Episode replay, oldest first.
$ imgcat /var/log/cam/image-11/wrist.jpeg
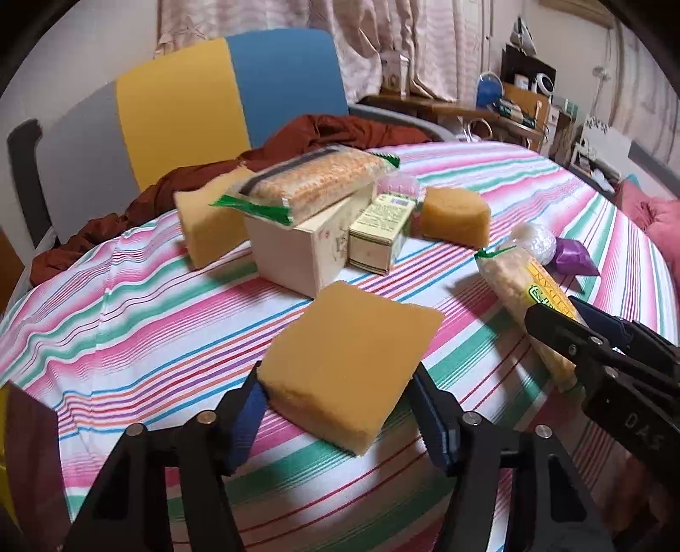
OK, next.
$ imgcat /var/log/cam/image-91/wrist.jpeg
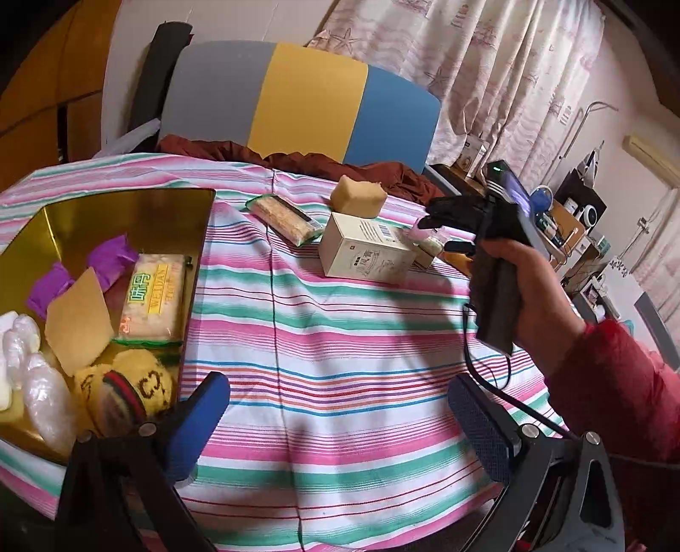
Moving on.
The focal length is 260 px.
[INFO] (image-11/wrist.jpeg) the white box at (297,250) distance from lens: 140 millimetres
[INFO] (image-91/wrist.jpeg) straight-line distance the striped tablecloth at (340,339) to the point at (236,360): 91 millimetres
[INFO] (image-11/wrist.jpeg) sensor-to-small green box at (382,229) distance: 165 millimetres
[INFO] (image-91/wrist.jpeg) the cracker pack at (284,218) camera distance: 301 millimetres
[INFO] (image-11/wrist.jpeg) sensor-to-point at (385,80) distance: 861 millimetres
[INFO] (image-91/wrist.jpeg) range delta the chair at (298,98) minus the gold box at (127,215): 513 millimetres
